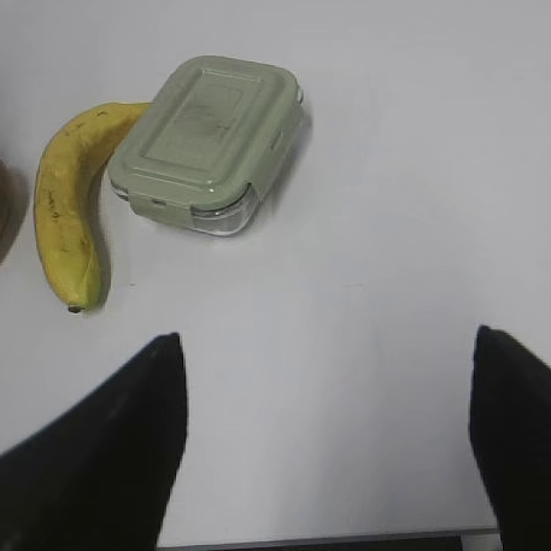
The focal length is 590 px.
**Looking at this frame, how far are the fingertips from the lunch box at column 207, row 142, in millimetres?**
304 mm

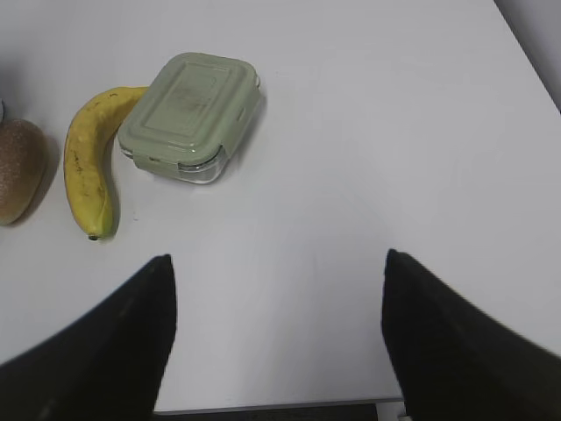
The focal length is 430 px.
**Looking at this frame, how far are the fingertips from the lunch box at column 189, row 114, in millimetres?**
305 mm

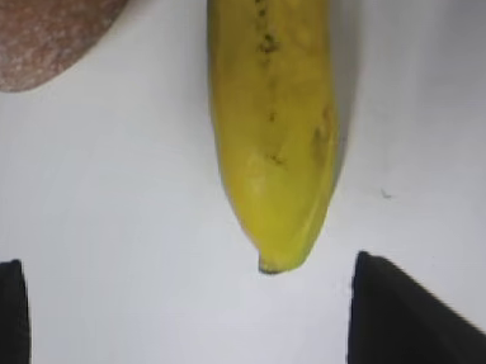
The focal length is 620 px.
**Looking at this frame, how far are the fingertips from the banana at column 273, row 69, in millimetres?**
86 mm

